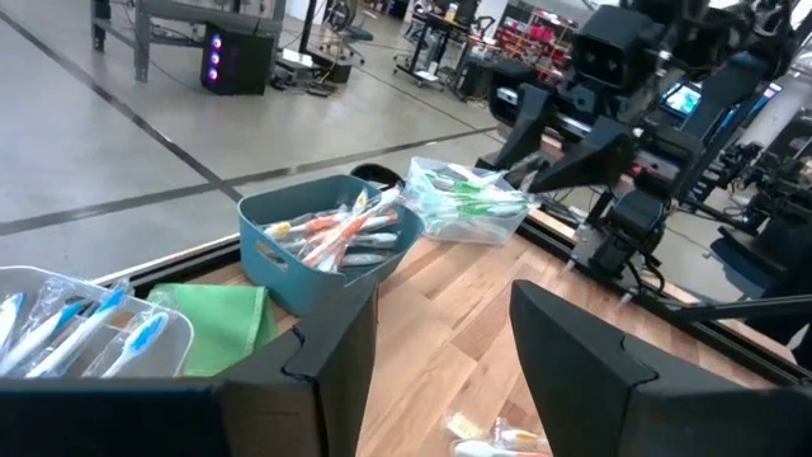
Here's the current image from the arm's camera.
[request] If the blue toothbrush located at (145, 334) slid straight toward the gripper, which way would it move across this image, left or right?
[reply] right
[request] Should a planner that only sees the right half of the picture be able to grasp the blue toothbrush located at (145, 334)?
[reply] no
